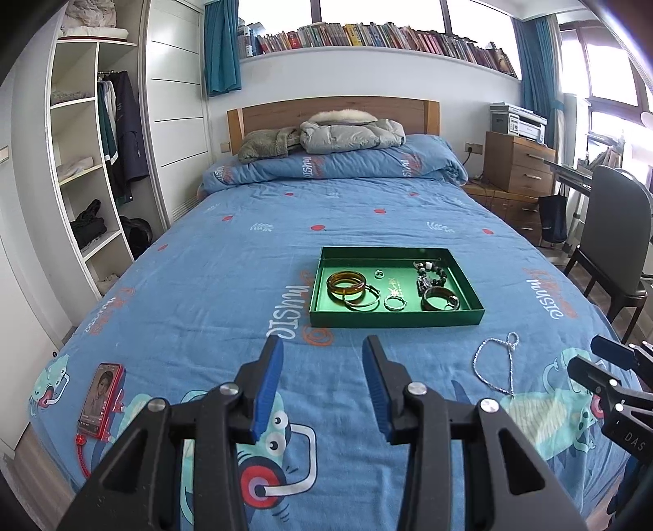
[request] what is distance of the spot at pixel (190, 350) to the camera
[reply] The camera is 37.3 centimetres from the spot at pixel (190, 350).
[request] I want to know how far the spot at pixel (418, 404) is from the camera.
[reply] Roughly 7.1 centimetres from the viewpoint.
[request] What's the z-distance of the spot at pixel (156, 193) from the camera?
[reply] Around 121.8 centimetres.
[request] Which of the spot at pixel (345, 195) and the spot at pixel (489, 275) is at the greater distance from the camera?
[reply] It's the spot at pixel (345, 195).
[request] So how far is the spot at pixel (418, 404) from the spot at pixel (190, 350)?
[reply] Close to 40.7 centimetres.
[request] Quick sanity check: the spot at pixel (465, 242) more than 33 centimetres out from the camera?
[reply] Yes
[request] Where along the depth axis is the spot at pixel (429, 123), counting from the camera?
[reply] 146.2 centimetres or so.
